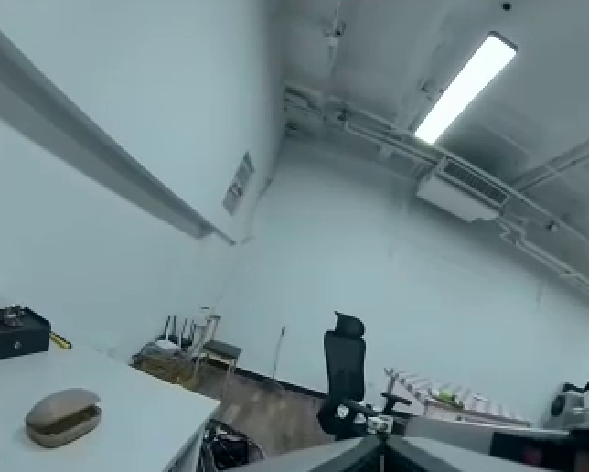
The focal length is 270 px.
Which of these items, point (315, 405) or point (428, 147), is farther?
point (428, 147)

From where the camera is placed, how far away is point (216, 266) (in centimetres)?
302.7

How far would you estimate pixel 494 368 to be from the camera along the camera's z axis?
2679mm

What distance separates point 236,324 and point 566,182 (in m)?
4.201

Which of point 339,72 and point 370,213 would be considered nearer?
point 339,72

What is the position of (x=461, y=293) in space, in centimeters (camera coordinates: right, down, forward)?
(207.1, 66.6, 297.3)

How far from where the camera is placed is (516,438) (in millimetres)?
86

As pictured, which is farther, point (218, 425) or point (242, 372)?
point (242, 372)

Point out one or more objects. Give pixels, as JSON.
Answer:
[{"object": "case", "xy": [66, 416]}]

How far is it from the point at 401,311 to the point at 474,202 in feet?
5.027

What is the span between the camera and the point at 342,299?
304.7 centimetres

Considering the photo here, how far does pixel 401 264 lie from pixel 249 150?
2042 mm

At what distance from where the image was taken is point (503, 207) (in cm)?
264.7

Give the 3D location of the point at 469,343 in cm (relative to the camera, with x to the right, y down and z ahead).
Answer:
(216.0, 130.4, 280.5)

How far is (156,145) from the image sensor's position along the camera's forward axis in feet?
4.756

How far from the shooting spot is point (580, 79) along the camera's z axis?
4.352 feet

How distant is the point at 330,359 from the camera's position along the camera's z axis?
1625mm

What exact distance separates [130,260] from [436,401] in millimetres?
2132
